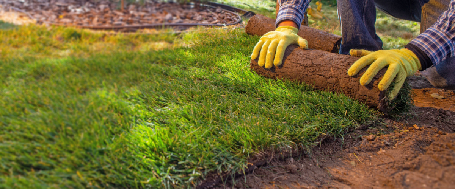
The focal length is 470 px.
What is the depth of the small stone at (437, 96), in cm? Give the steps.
Edge pixels: (430, 94), (444, 98)
Actual size ≈ 4.4 cm
Size in pixels = √((444 − 430)² + (98 − 94)²) = 15 px
Depth = focal length × actual size / size in pixels = 470 × 4.4 / 15 = 137.9 cm
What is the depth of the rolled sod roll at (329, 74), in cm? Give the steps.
Edge pixels: (250, 68), (391, 108)
Actual size ≈ 41.6 cm
Size in pixels = √((391 − 250)² + (108 − 68)²) = 147 px
Depth = focal length × actual size / size in pixels = 470 × 41.6 / 147 = 133.0 cm
